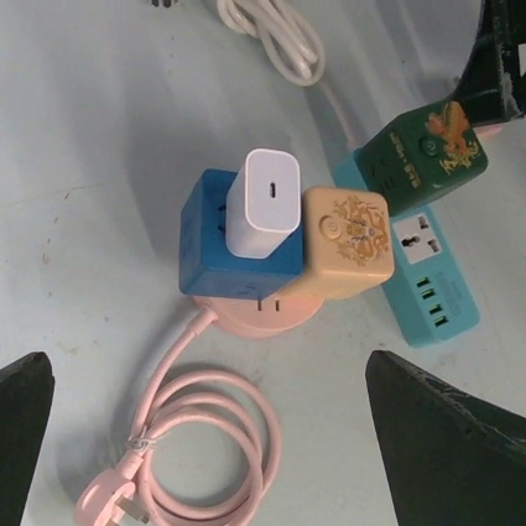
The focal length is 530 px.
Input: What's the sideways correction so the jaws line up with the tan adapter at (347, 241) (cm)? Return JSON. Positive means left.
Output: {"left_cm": -7.8}
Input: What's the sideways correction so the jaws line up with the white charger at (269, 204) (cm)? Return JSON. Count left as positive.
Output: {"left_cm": -2.7}
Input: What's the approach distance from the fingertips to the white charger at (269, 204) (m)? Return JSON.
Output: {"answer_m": 0.113}
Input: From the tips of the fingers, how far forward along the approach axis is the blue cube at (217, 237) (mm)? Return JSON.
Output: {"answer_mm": 126}
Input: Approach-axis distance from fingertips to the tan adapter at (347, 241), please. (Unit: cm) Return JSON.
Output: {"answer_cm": 14.1}
